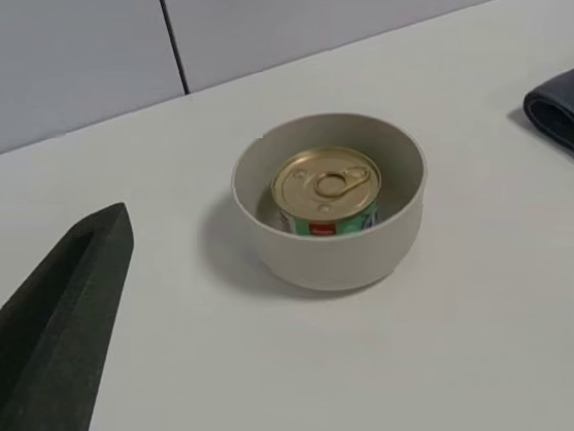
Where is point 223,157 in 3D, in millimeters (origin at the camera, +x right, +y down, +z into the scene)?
(-48, -44, 519)

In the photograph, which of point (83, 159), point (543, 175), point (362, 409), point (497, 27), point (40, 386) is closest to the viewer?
point (40, 386)

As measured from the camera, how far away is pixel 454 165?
0.479 m

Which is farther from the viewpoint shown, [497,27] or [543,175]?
[497,27]

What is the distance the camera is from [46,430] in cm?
8.2

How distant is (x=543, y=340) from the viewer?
14.23 inches

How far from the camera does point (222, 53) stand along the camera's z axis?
576mm

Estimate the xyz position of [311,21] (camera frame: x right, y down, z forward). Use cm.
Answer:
(2.3, -17.0, 58.9)

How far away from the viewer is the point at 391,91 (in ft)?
1.830

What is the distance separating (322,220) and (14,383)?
1.062 feet

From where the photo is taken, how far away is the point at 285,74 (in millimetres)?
594

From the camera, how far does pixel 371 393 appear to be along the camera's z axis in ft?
1.157

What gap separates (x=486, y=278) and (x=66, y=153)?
346mm

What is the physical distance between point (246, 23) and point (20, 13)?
17.6cm

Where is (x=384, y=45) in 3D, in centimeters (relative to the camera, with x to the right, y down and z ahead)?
(9.1, -15.5, 61.1)

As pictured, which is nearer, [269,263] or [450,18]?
[269,263]

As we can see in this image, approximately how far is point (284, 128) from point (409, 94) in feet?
0.524

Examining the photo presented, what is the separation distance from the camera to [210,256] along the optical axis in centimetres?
44.3

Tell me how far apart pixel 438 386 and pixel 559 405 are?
62mm

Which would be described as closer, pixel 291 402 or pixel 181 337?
pixel 291 402

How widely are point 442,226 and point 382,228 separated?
9.0 cm

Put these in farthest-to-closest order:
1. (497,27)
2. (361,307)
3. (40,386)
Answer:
(497,27)
(361,307)
(40,386)

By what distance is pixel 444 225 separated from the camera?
0.436 metres
